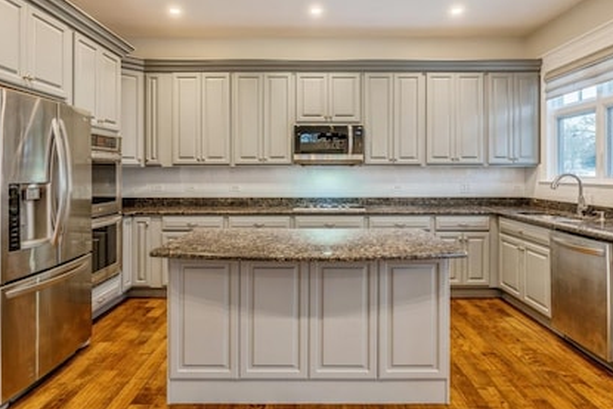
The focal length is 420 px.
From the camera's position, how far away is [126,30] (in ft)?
15.6

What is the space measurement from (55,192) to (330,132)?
282 cm

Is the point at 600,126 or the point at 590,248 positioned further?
the point at 600,126

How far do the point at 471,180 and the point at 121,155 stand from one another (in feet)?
13.2

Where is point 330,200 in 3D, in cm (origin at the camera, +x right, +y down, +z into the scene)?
(29, -7, 504)

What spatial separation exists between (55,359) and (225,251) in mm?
1571

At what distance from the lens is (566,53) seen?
4154 millimetres

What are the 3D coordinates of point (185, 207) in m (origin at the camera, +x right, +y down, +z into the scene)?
(-1.42, 0.02, 4.94)

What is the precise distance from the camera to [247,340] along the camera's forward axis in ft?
8.06

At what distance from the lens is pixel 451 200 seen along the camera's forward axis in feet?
16.7

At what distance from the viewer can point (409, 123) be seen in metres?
4.74

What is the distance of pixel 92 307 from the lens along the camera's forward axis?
359cm

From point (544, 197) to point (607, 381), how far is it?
2.38m

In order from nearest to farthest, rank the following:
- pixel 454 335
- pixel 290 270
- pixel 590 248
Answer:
pixel 290 270
pixel 590 248
pixel 454 335

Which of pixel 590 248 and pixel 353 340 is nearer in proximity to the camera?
pixel 353 340

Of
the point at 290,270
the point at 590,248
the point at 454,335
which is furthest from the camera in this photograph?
the point at 454,335

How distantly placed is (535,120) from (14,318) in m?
5.12

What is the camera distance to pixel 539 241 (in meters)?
3.70

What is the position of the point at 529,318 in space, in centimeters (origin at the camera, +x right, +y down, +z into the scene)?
(209, 105, 399)

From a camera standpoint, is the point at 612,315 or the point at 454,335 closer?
the point at 612,315

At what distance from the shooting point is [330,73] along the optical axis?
4.68 meters

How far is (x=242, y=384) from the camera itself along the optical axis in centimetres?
250

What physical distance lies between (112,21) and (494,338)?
490cm
